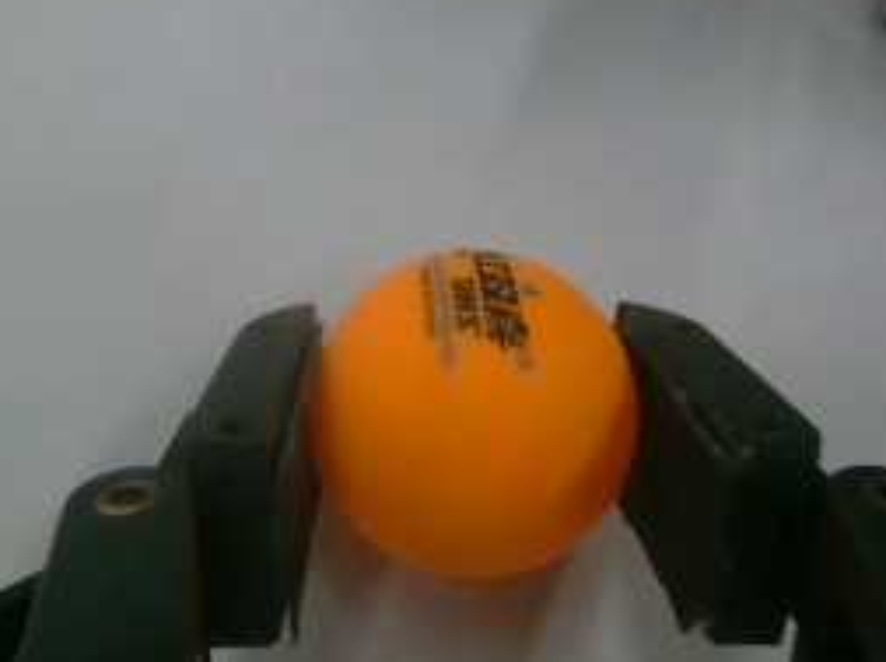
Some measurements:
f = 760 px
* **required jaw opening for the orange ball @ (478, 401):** 3.3 centimeters
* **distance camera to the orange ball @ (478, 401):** 6.7 centimeters
